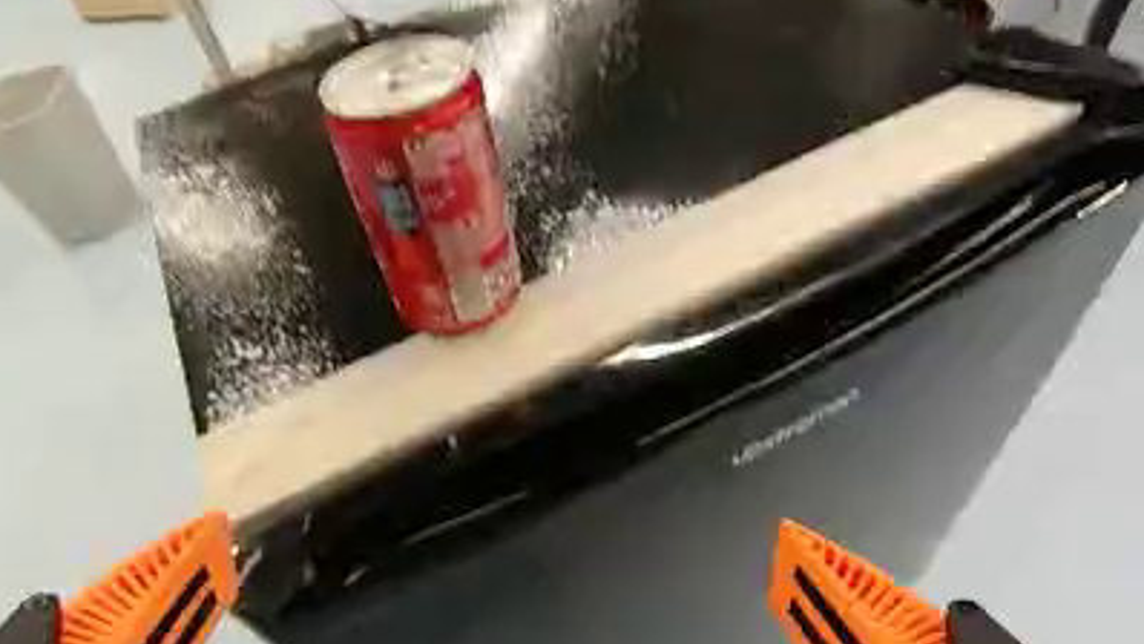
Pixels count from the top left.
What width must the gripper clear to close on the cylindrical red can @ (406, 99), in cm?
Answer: Roughly 5.6 cm.
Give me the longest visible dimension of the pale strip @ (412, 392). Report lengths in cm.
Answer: Roughly 42.5 cm at its longest.
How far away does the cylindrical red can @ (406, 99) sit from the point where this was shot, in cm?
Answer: About 22.9 cm.
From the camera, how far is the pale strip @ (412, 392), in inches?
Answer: Maybe 11.2 in.
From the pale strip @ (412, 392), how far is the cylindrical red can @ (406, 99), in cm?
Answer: My estimate is 11.3 cm.
